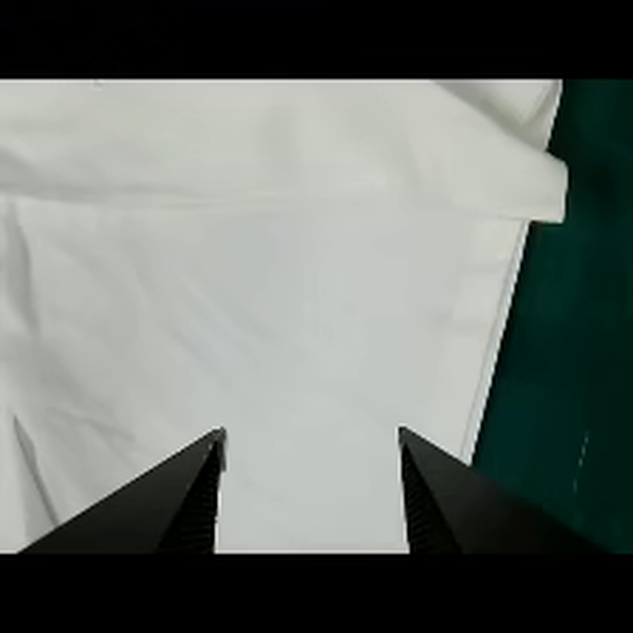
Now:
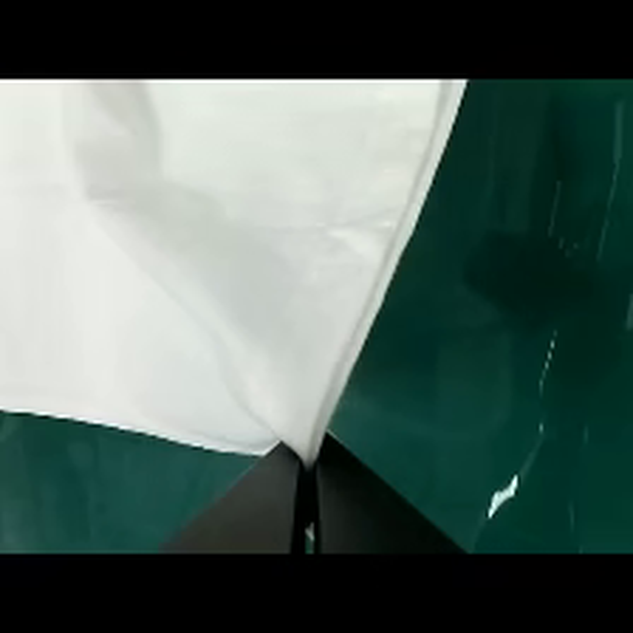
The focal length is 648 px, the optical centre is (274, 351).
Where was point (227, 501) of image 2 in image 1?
on the gripper
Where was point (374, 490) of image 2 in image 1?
on the gripper
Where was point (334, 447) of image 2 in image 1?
on the gripper
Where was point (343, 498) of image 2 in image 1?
on the gripper
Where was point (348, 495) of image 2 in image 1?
on the gripper
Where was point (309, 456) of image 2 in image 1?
on the gripper
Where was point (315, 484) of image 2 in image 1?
on the gripper
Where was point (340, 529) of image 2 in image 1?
on the gripper
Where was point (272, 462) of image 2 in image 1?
on the gripper
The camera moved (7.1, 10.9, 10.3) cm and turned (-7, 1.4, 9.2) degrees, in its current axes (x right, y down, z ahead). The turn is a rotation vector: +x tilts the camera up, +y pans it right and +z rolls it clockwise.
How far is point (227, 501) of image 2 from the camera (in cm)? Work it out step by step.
In image 1: it moves with the camera, so can't triangulate
Depth ≈ 12.2 cm
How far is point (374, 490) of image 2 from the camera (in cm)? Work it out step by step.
In image 1: it moves with the camera, so can't triangulate
Depth ≈ 12.9 cm
